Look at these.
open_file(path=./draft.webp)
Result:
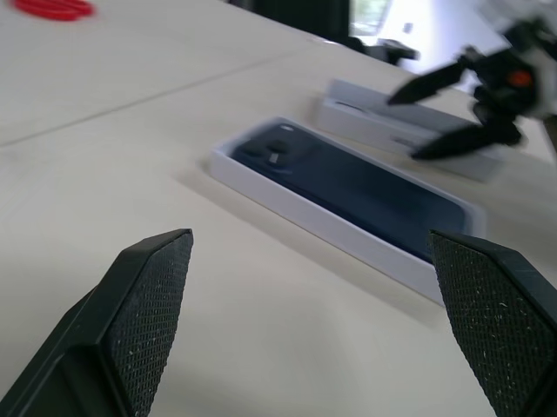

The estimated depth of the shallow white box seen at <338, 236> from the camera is 20 centimetres.
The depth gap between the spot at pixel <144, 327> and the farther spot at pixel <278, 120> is 21 centimetres.
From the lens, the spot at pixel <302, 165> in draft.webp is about 23 centimetres away.
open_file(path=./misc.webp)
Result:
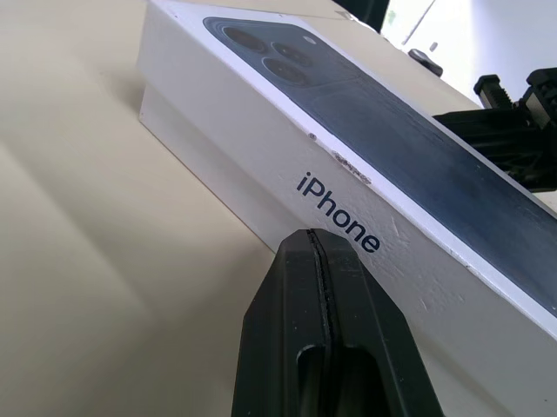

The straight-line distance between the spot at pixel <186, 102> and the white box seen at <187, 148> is 2 centimetres.
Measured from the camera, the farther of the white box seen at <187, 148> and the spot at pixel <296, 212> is the white box seen at <187, 148>.
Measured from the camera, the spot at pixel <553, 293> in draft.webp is 6 centimetres away.
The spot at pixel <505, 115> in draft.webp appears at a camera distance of 26 centimetres.
